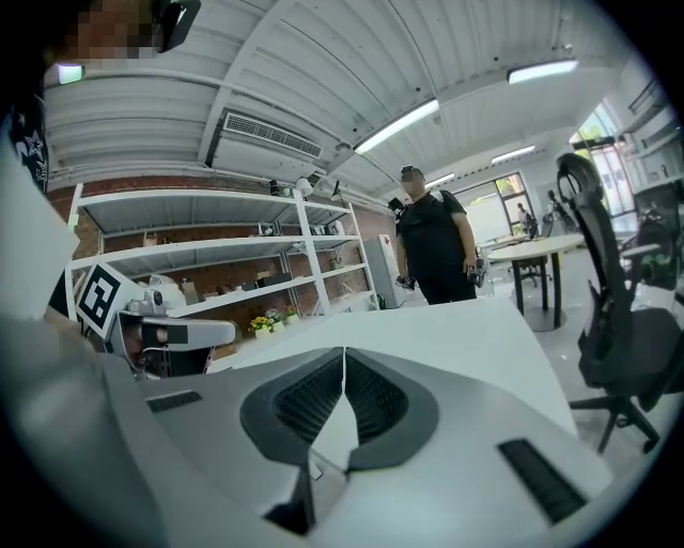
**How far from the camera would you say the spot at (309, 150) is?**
Approximately 183.2 cm.

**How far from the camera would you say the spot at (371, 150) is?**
Approximately 249.4 cm.

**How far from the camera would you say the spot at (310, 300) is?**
Approximately 232.7 cm.

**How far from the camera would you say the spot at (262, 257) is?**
Approximately 188.6 cm.

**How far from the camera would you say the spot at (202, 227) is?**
Approximately 140.5 cm.

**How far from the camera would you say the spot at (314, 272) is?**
Approximately 164.3 cm.

